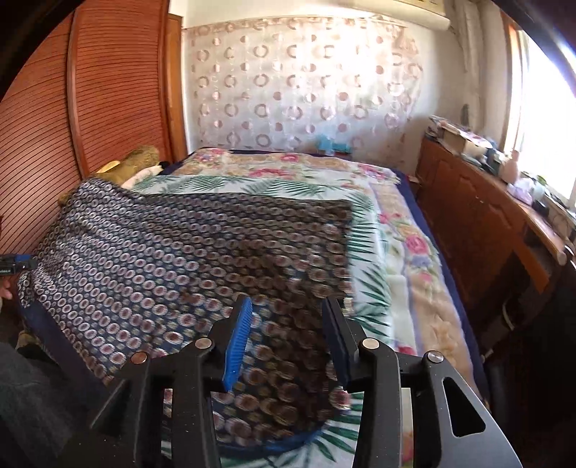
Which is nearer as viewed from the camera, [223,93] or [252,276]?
[252,276]

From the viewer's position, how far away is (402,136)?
1604mm

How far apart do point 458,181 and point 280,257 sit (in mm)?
1443

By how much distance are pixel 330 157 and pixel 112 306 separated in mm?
1410

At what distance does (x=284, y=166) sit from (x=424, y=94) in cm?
146.3

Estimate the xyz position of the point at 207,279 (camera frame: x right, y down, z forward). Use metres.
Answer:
(-0.076, 0.033, 0.202)

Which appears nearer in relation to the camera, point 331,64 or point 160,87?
point 160,87

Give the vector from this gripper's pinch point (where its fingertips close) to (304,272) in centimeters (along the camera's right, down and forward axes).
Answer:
(1.4, -1.2, 6.5)

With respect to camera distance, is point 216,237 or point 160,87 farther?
point 160,87

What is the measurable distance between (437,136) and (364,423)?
1.957m

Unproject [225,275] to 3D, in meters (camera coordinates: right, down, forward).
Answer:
(-0.058, 0.029, 0.204)

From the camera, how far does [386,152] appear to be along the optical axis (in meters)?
1.728

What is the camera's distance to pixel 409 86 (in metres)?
1.307

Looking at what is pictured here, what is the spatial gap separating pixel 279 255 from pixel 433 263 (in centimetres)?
60.9

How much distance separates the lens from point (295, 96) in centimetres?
162.5

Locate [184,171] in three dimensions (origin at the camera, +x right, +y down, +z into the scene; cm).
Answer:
(-60.1, -43.0, 114.9)

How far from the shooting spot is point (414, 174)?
177.2 centimetres

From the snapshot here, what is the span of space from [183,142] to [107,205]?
1.961 metres

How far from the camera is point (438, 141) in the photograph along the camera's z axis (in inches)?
51.73

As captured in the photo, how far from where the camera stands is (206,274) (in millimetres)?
207

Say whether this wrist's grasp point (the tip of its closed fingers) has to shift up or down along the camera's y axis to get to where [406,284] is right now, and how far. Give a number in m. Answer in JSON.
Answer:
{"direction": "down", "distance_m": 0.068}

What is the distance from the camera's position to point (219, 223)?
0.269 m

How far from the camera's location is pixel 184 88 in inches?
63.51

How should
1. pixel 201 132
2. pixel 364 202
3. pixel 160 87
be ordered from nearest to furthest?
pixel 364 202, pixel 160 87, pixel 201 132

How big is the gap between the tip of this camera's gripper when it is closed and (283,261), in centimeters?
8.1

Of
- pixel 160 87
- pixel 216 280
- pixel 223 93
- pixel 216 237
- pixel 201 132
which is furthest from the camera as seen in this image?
pixel 201 132

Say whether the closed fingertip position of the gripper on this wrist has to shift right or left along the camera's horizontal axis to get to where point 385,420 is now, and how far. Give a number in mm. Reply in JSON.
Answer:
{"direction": "right", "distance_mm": 25}
